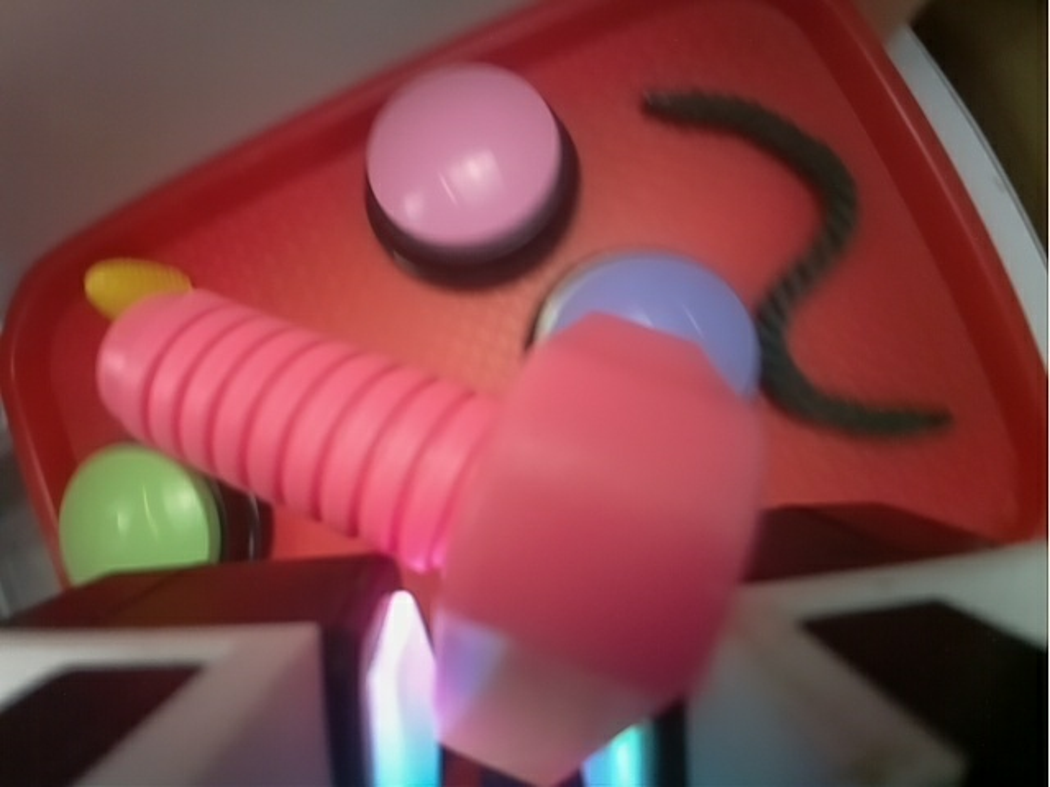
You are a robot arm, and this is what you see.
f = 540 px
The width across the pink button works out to 7.1 cm.
